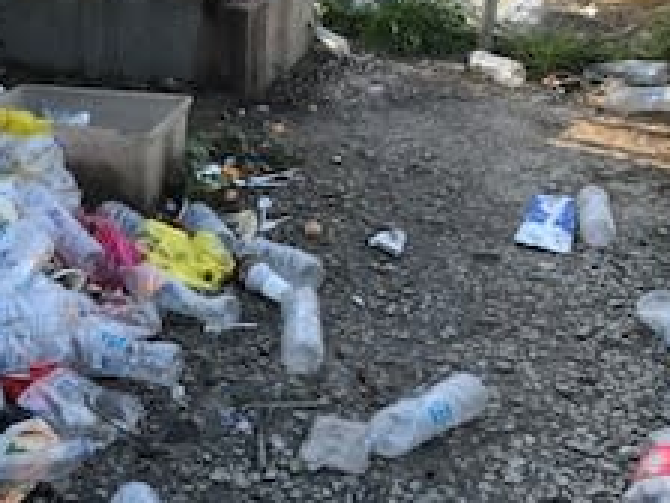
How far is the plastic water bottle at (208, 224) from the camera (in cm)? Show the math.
Edges: (180, 211), (239, 242)
True span ≈ 23.4 cm
Span in the image = √((239 - 180)² + (242 - 211)²) = 67 px
Focal length ≈ 1210 px
Depth = focal length × true span / span in the image = 1210 × 23.4 / 67 = 422.6 cm
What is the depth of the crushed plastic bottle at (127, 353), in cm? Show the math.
Edges: (72, 341), (183, 363)
True span ≈ 31.7 cm
Span in the image = √((183 - 72)² + (363 - 341)²) = 113 px
Depth = focal length × true span / span in the image = 1210 × 31.7 / 113 = 339.4 cm
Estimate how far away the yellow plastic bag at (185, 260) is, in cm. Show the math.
Edges: (137, 238), (234, 273)
True span ≈ 33.6 cm
Span in the image = √((234 - 137)² + (273 - 238)²) = 103 px
Depth = focal length × true span / span in the image = 1210 × 33.6 / 103 = 394.7 cm
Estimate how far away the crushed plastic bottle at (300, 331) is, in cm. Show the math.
Edges: (302, 286), (302, 376)
True span ≈ 26.6 cm
Span in the image = 376 - 286 = 90 px
Depth = focal length × true span / span in the image = 1210 × 26.6 / 90 = 357.6 cm
